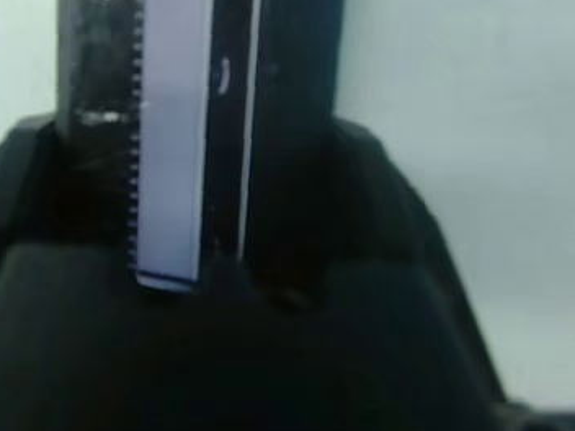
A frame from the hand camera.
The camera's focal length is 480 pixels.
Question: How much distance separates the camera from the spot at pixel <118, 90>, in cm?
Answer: Roughly 8.8 cm from the viewpoint.

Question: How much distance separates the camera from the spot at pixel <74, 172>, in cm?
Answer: Roughly 9.2 cm from the viewpoint.

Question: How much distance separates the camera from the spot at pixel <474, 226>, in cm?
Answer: Roughly 13.8 cm from the viewpoint.

